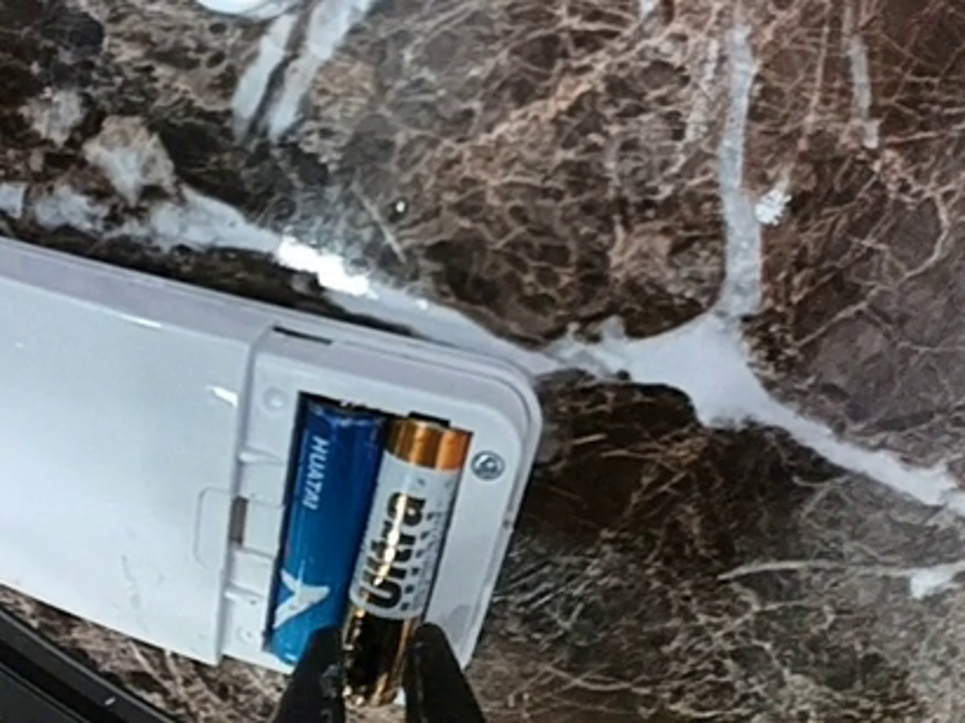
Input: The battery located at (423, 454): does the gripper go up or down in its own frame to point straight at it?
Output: up
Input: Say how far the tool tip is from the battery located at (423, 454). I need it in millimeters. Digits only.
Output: 28
